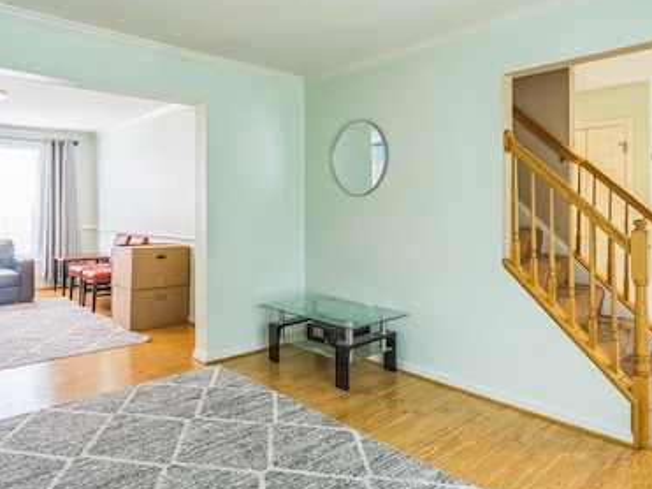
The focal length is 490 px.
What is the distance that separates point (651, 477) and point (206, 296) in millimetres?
3022

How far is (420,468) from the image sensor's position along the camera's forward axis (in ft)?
7.80

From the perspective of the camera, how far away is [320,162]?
429 centimetres

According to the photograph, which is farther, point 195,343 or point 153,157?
point 153,157

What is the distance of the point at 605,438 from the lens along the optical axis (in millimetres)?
2623

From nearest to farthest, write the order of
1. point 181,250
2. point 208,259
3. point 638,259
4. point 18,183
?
point 638,259
point 208,259
point 181,250
point 18,183

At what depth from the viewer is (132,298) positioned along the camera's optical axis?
5022 millimetres

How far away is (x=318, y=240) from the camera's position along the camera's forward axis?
4387 mm

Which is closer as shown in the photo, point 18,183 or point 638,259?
point 638,259

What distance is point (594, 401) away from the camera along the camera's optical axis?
268cm

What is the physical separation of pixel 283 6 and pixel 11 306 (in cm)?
521

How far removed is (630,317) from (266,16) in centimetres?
327

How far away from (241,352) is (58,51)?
2566 millimetres

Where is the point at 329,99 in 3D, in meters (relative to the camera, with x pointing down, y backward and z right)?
(-1.26, -4.14, 0.04)

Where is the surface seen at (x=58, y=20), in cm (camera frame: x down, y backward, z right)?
(-140, -302, -165)

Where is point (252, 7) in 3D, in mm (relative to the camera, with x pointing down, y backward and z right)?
(-1394, -2792, -430)

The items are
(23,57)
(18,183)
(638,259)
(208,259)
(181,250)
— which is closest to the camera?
(638,259)

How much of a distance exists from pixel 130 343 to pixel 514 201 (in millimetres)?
3478

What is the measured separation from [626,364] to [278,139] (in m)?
3.09

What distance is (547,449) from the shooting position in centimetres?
255

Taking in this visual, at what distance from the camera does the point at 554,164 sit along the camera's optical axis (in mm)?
3596

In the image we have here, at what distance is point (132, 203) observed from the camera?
6.85 meters

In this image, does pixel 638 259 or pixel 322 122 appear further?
pixel 322 122
